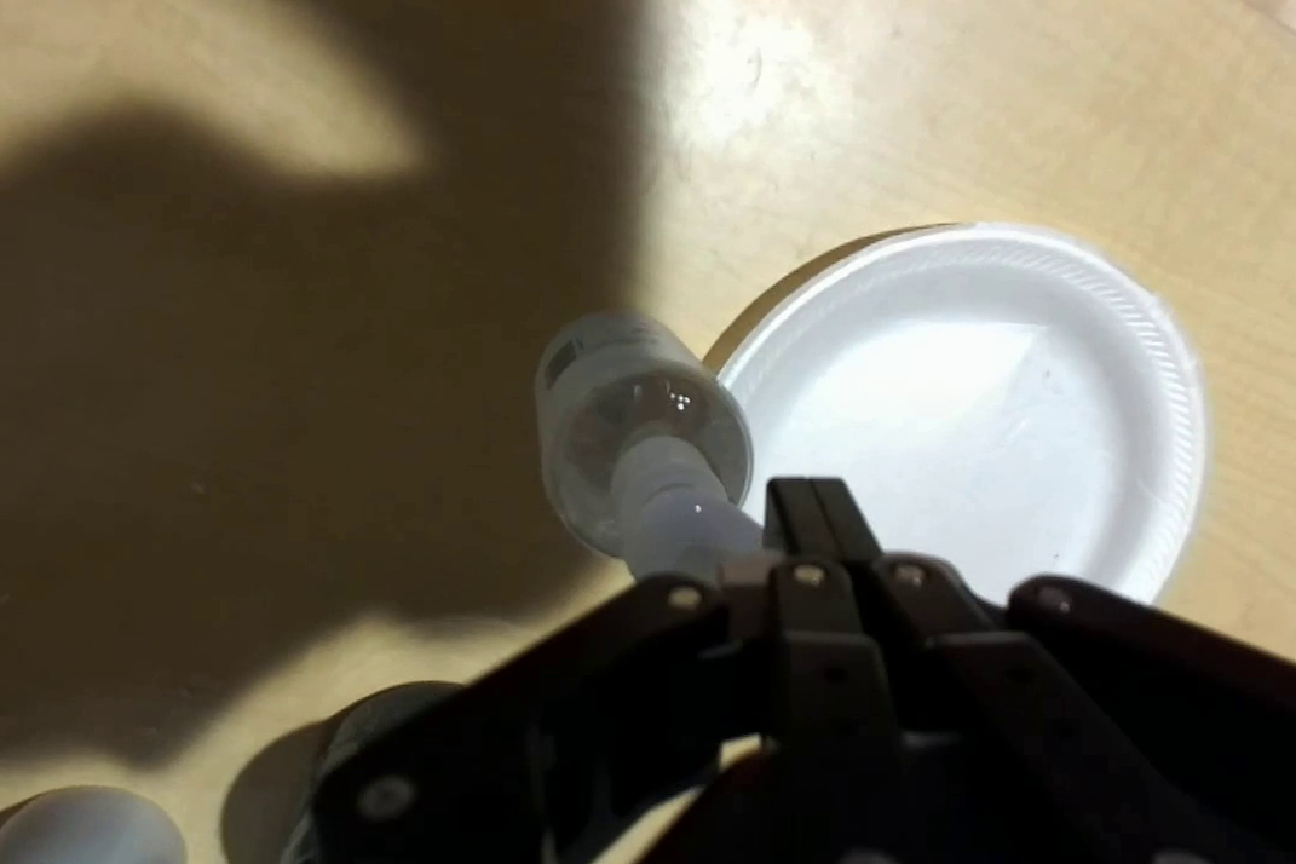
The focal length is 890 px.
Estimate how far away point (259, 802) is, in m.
0.357
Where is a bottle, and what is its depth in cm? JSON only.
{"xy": [641, 443], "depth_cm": 22.7}
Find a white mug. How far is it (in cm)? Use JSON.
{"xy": [86, 830], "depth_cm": 32.4}
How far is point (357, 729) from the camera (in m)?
0.336
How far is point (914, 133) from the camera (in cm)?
31.9
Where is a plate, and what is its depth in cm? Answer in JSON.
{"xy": [968, 416], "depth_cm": 35.3}
